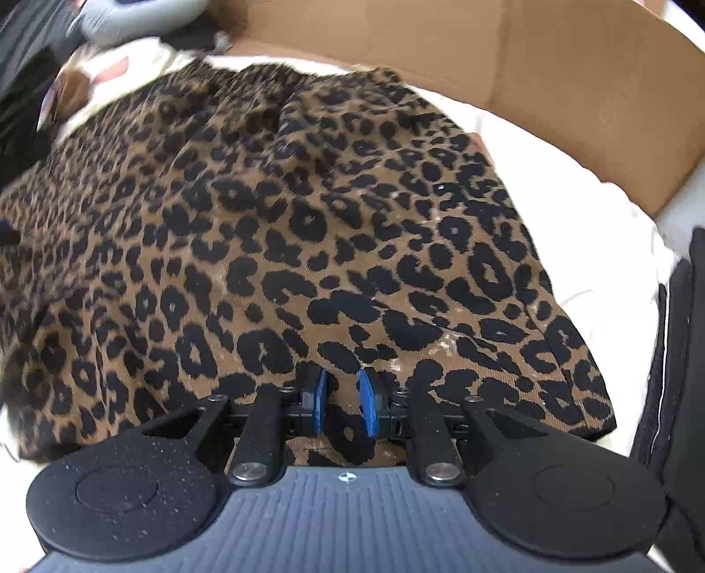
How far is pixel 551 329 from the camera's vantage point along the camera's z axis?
160mm

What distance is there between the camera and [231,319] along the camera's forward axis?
0.171m

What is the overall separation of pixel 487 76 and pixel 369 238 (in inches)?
10.24

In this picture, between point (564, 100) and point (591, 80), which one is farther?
point (564, 100)

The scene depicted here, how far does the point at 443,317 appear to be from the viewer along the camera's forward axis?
0.177 m

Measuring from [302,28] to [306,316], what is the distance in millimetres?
505

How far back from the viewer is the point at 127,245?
0.197m

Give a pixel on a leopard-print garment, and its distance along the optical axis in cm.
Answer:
[309, 229], 19.7 cm

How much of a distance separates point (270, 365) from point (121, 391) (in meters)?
0.082

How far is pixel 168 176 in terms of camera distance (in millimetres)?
221

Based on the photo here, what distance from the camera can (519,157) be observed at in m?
0.249

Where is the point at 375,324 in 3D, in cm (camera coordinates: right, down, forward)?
(1.3, 1.2, 17.0)

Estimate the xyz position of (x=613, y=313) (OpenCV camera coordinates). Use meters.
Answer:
(0.185, 0.009, 0.177)

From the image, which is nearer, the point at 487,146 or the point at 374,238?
the point at 374,238

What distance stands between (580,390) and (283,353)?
15.5cm

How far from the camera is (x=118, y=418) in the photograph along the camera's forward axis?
127 mm

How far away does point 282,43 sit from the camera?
444mm

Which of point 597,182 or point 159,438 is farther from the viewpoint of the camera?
point 597,182
